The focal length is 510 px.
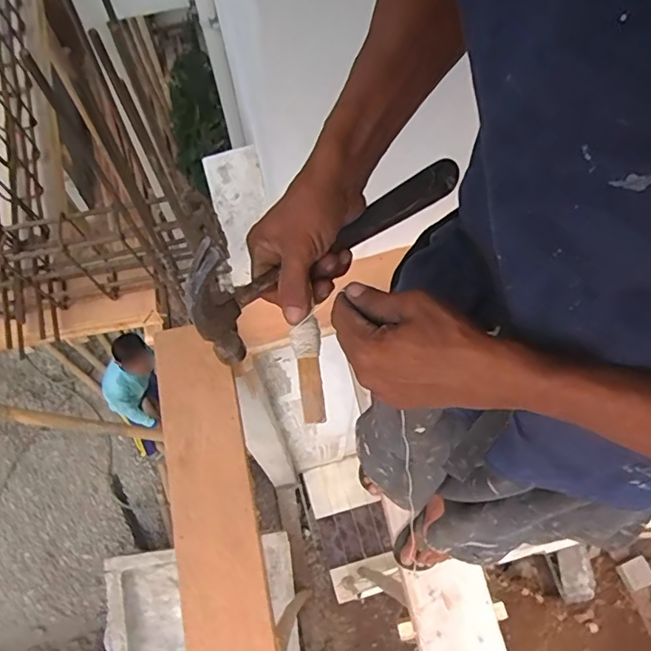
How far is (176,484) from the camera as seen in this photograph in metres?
1.148

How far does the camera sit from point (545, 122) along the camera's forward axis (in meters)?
0.237

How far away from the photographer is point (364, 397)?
4.485 feet

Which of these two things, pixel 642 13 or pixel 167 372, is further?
pixel 167 372

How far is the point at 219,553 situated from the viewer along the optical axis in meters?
1.100

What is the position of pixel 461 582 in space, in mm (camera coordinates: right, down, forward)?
(314, 595, 1151)

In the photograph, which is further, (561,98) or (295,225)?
(295,225)

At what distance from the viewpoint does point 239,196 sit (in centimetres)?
166.5

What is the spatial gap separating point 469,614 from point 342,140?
3.700ft

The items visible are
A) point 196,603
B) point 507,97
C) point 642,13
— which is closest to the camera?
point 642,13

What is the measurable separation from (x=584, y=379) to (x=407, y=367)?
10.1cm

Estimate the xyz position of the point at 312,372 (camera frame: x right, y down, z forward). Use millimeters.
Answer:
(-10, 38, 411)

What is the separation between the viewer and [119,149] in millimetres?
1028

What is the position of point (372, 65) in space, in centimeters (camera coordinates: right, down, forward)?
(3.3, -18.5, 38.8)

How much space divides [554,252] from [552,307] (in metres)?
0.049

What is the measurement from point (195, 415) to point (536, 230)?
41.11 inches

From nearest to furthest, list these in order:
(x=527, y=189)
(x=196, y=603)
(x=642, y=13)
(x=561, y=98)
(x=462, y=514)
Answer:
(x=642, y=13), (x=561, y=98), (x=527, y=189), (x=462, y=514), (x=196, y=603)

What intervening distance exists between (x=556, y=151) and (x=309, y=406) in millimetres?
250

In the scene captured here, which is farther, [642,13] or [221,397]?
[221,397]

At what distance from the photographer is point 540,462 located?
1.486 feet

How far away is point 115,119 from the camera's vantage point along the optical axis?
1.014m

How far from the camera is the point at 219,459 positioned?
1.182 metres

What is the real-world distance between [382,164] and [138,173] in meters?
0.844
